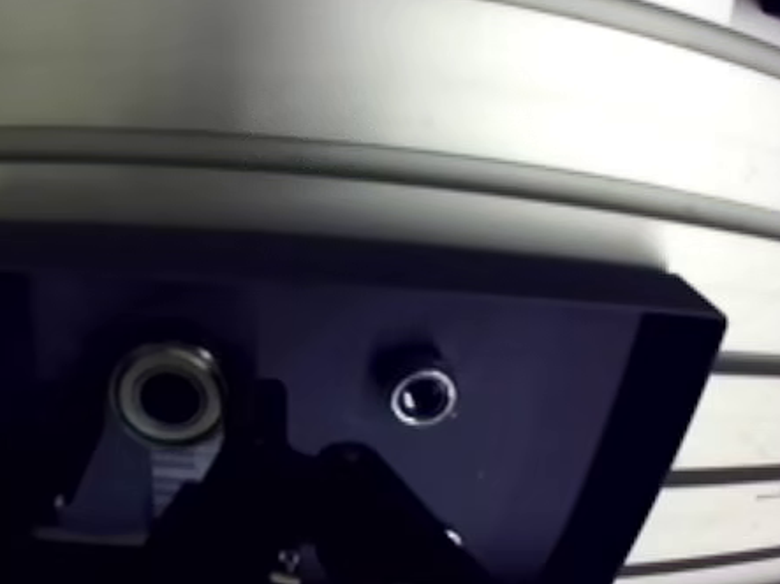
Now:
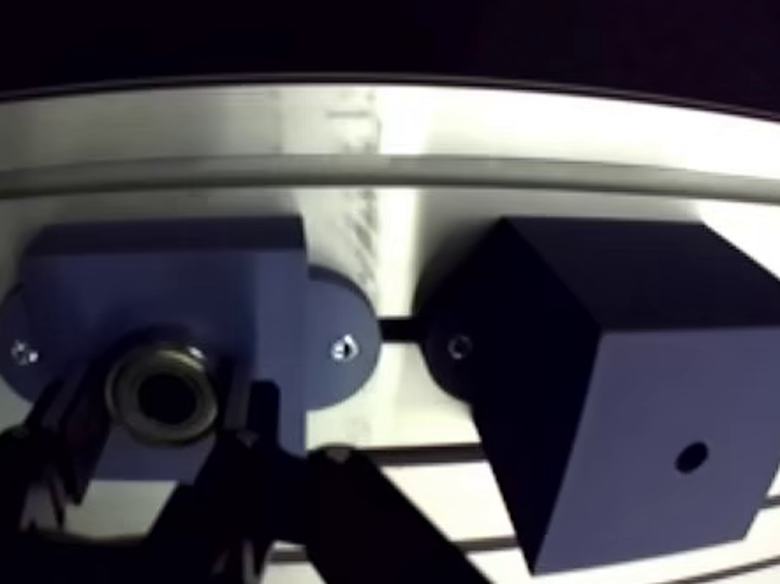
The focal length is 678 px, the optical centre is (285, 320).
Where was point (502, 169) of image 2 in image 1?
out of view
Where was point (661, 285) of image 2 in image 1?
out of view
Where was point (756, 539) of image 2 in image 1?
out of view
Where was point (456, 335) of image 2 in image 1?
out of view
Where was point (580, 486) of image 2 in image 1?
out of view
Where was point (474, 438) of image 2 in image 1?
out of view
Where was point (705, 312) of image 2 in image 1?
out of view
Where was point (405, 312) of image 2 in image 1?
out of view
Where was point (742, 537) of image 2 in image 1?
out of view
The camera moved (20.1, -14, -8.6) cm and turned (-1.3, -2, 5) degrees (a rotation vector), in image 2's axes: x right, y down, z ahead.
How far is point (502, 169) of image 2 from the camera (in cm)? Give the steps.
Same point in image 1: out of view, so can't triangulate
Depth by eye ≈ 18.6 cm
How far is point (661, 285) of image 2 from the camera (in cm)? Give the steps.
Same point in image 1: out of view, so can't triangulate
Depth by eye ≈ 14.5 cm
